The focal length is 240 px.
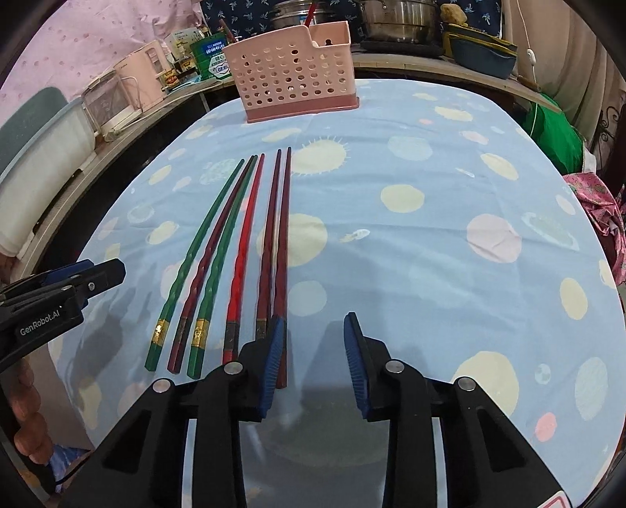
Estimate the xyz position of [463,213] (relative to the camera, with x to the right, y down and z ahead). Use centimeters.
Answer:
(11.6, -3.8, 16.0)

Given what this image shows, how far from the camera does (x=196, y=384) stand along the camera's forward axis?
7.4cm

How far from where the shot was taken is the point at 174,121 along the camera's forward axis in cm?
58.9

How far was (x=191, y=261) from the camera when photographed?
0.604 feet

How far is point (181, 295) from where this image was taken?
0.17 meters

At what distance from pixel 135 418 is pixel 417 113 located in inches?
15.71

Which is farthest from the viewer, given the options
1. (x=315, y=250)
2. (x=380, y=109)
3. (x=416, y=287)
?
(x=380, y=109)

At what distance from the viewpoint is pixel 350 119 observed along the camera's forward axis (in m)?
0.28

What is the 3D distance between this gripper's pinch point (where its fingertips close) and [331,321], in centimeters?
1.1

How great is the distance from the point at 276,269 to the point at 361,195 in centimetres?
9.1

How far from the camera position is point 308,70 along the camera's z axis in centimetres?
26.5

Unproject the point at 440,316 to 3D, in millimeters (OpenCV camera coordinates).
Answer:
(72, 31, 123)

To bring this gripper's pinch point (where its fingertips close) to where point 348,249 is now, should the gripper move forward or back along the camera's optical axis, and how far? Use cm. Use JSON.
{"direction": "forward", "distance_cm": 3.3}

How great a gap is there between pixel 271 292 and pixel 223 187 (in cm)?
14.8

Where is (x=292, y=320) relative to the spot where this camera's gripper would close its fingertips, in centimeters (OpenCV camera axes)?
(-1.4, -0.2, 1.1)

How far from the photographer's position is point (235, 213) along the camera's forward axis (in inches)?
8.07

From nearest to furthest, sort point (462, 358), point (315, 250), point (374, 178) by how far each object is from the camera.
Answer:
point (462, 358) < point (315, 250) < point (374, 178)

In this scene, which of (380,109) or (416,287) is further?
(380,109)

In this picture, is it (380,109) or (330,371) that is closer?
(330,371)

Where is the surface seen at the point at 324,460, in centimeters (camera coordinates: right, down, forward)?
(0.5, 9.9, 9.1)

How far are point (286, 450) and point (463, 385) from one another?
0.301 ft

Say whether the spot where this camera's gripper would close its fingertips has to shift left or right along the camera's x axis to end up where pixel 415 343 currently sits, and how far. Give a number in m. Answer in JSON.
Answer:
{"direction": "right", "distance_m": 0.053}

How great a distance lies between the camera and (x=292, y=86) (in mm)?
291

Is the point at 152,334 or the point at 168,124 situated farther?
the point at 168,124

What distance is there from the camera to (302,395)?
4.50 inches

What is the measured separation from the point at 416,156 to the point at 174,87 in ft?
3.82

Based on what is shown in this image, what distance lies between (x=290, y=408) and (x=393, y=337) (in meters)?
0.07
